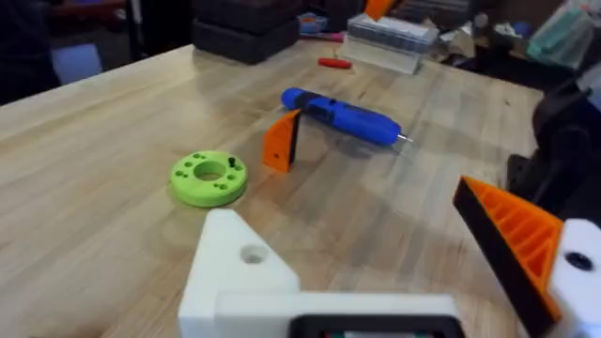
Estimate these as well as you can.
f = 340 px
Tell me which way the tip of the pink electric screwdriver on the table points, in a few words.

It's blue, not pink; tip points right.

How far off is the point at (107, 30) from whoever took this picture? [cm]

About 300.8 cm

Tell which is farther away: the point at (167, 68) or the screwdriver near (343, 115).

The point at (167, 68)

Pick the farther one: the point at (550, 132) or the point at (410, 156).

The point at (410, 156)

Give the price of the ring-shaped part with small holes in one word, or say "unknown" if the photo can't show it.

Unknown

The point at (349, 108) nearer to the lens than the point at (381, 207)?

No

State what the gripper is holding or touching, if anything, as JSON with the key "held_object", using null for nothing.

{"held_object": null}

